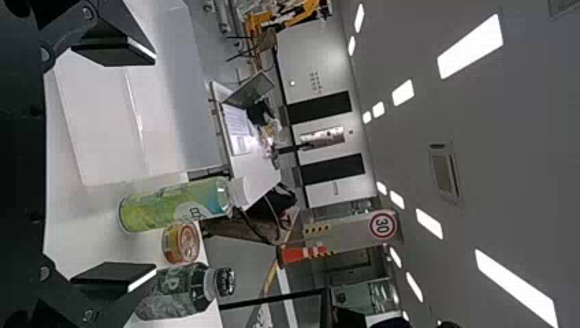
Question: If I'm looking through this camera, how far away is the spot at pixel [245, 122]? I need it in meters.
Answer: 1.644

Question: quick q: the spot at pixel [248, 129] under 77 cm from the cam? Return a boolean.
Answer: False

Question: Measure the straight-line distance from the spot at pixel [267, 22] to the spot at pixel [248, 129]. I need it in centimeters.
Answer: 429.0

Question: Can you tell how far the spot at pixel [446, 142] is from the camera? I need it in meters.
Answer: 3.950

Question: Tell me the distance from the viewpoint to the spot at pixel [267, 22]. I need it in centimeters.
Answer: 528.6

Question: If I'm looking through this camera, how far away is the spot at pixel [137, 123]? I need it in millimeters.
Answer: 350

